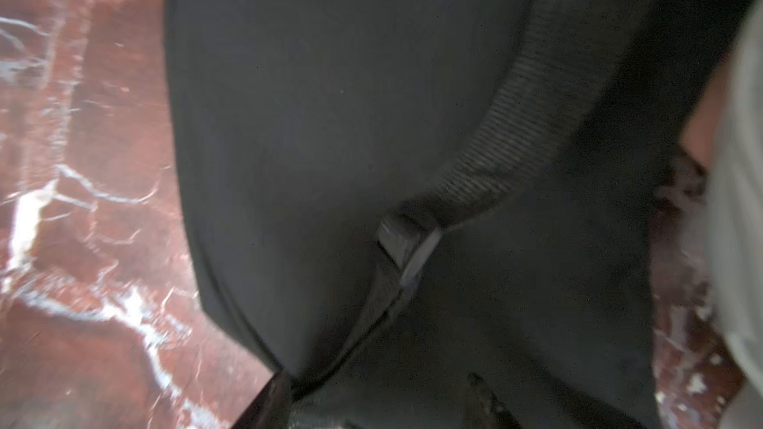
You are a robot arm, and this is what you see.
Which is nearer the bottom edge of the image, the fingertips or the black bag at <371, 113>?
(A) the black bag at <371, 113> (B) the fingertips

B

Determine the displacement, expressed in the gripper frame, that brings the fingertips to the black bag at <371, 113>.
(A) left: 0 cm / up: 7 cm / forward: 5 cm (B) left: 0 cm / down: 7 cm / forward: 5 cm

A

